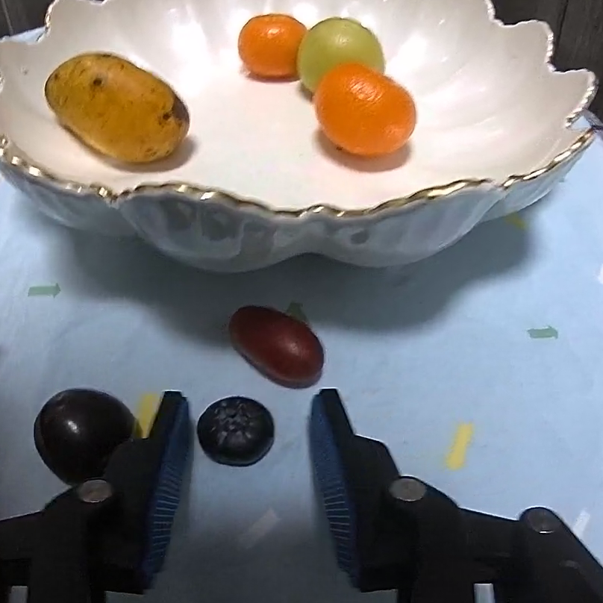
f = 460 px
Question: Camera-to-red date range? Give it in centimetres.
Answer: The red date sits about 13.7 centimetres away.

Question: Can I get the width of the red date? Give it in centimetres.
Answer: I'd say 2.1 centimetres.

Question: What is the depth value of the dark blueberry? Give it in centimetres.
Answer: 12.2 centimetres.

Question: From the camera, how far is the dark plum? Give it in centimetres.
Answer: Estimated at 11.3 centimetres.

Question: What distance is the white scalloped bowl from the camera at? Give it in centimetres.
Answer: It's about 11.6 centimetres away.

